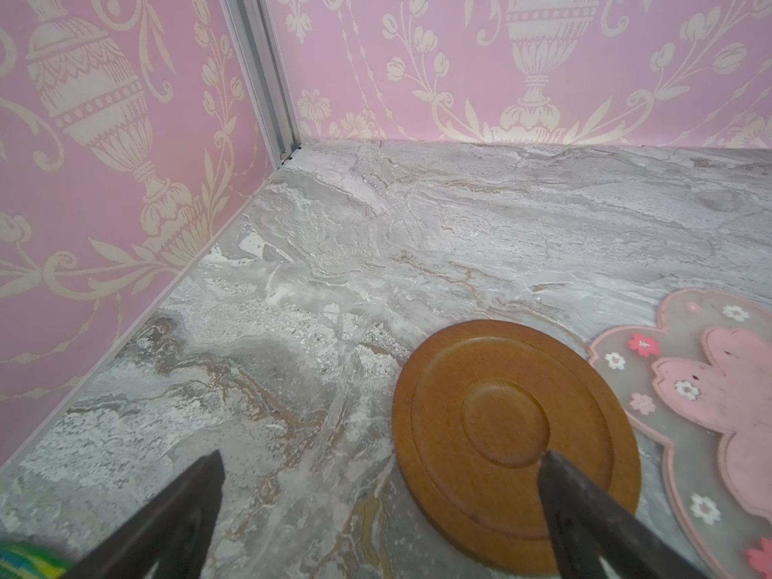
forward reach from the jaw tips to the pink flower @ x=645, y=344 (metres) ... 0.087
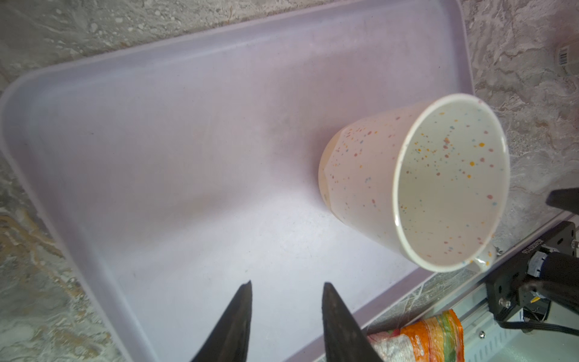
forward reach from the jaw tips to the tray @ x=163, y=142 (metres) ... 0.079
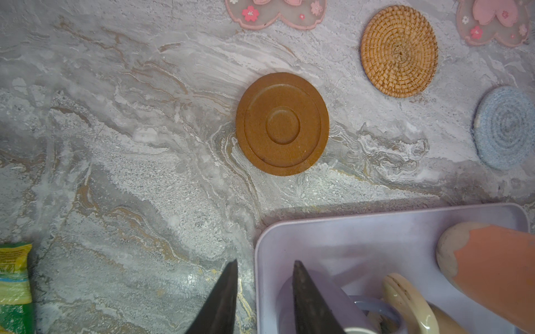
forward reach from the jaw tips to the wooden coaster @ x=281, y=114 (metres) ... 0.155
